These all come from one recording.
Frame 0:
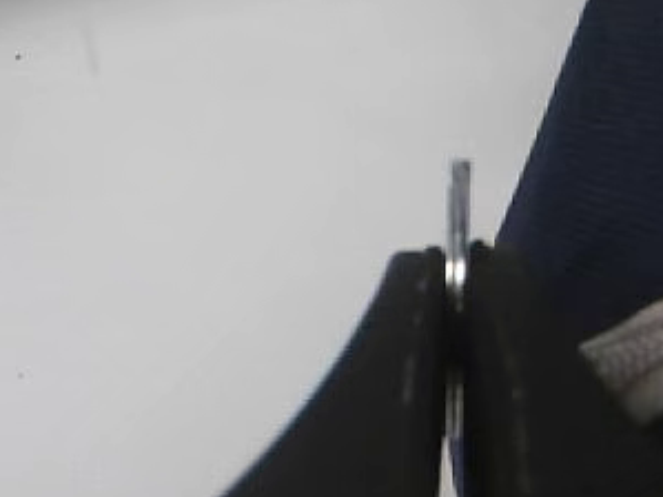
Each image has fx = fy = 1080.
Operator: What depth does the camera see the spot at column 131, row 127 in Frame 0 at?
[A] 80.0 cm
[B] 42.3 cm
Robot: B
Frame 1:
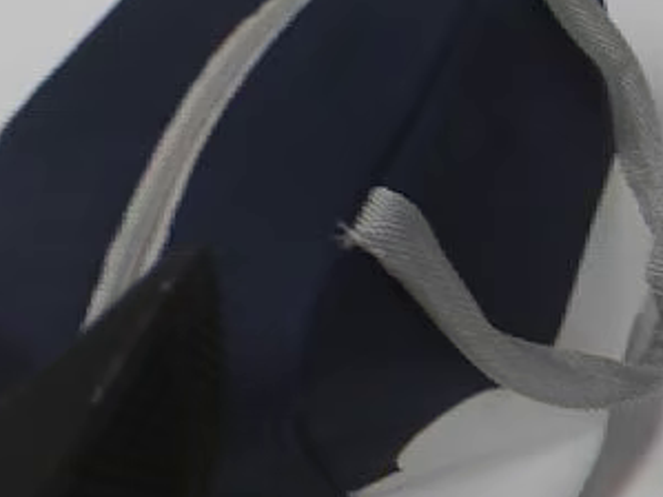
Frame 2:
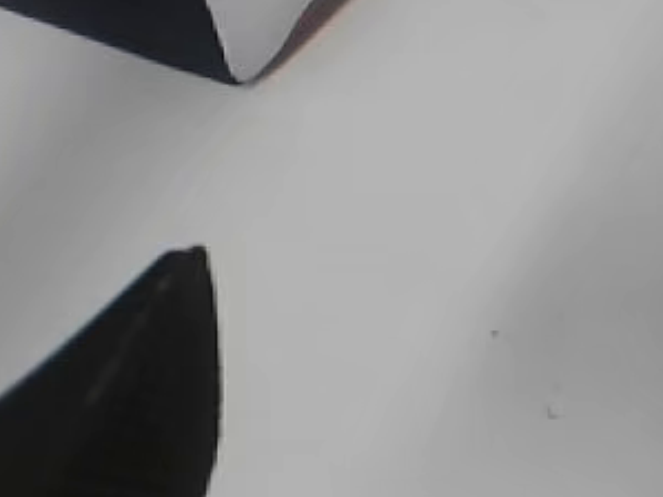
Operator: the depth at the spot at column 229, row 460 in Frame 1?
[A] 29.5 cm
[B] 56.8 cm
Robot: A
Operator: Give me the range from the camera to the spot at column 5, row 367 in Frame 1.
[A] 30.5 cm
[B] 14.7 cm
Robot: A
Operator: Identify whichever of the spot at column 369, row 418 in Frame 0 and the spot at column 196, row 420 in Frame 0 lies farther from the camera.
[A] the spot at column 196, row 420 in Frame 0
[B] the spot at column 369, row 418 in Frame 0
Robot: A
